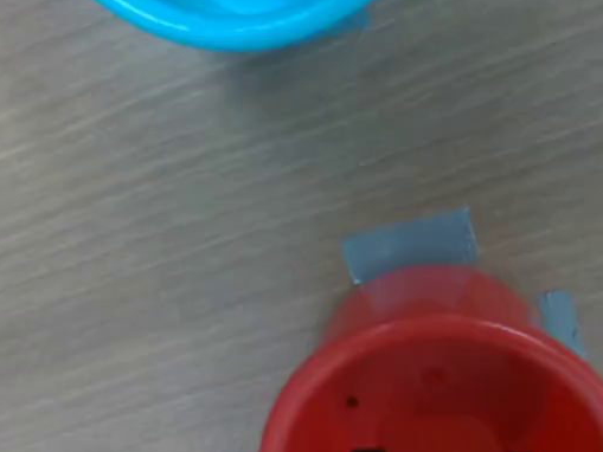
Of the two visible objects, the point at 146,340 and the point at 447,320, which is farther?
the point at 146,340

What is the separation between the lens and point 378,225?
245 millimetres

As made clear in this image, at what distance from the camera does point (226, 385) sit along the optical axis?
267 millimetres

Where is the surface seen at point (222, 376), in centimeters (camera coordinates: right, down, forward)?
(-2.9, 5.6, 26.7)

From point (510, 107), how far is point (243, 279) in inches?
4.19

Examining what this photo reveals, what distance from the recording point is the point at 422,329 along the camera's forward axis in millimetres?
173

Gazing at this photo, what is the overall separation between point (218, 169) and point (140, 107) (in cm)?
3.3

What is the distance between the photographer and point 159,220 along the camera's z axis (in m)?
0.26

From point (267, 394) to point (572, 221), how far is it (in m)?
0.12

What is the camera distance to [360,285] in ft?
0.82

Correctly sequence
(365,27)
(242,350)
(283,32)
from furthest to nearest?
1. (242,350)
2. (365,27)
3. (283,32)

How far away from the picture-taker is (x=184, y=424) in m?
0.27

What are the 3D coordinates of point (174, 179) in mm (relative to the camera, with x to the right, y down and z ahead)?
(-44, -16, 251)

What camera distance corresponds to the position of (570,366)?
0.557 ft

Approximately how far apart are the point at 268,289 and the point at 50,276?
8.1cm

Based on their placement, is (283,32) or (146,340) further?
(146,340)

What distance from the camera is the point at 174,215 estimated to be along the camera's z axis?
25.4cm

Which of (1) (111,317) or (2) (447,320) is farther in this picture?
(1) (111,317)

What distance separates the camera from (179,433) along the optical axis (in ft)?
0.90

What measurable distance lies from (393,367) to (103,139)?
12.7 cm

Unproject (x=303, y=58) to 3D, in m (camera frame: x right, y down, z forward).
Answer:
(0.001, -0.054, 0.235)

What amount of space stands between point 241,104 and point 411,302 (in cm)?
9.2

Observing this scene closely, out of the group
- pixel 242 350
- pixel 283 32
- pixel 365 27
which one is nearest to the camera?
pixel 283 32
